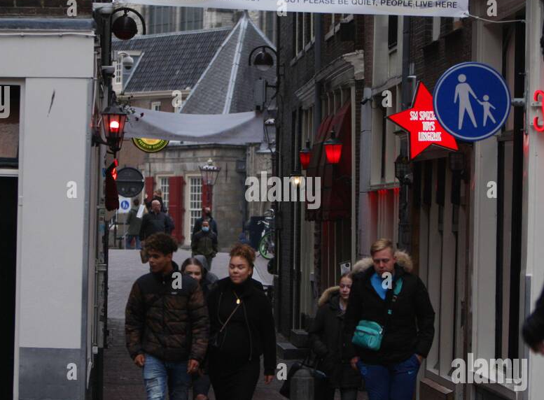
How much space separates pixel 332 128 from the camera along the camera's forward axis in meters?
22.3

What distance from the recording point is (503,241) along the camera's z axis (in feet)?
42.9

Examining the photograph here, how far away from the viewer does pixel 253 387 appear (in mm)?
11031

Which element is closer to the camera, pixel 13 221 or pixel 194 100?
pixel 13 221

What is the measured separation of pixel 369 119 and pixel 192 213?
53.4 metres

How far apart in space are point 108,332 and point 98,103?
10.1m

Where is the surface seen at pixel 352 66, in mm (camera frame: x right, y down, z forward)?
(1280, -2119, 21358)

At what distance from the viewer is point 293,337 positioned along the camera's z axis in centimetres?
1417

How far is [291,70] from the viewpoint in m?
30.1

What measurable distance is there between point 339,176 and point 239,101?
50.8 metres

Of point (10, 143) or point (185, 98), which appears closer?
point (10, 143)

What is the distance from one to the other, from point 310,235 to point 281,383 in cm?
757

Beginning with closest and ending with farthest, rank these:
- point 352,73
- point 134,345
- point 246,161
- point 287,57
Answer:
point 134,345, point 352,73, point 287,57, point 246,161

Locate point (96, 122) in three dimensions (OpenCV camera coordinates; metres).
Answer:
(-1.86, -0.82, 14.23)

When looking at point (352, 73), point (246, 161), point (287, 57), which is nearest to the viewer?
point (352, 73)

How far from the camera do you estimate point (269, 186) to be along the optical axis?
39.5m

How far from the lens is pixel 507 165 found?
13.0m

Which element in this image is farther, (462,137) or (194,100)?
(194,100)

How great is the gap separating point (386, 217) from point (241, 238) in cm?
4186

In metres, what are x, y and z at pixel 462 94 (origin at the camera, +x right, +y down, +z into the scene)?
(1.65, -0.92, 11.61)

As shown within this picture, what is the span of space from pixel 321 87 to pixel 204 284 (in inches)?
380

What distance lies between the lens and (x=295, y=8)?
37.4 ft

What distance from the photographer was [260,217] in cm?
5613
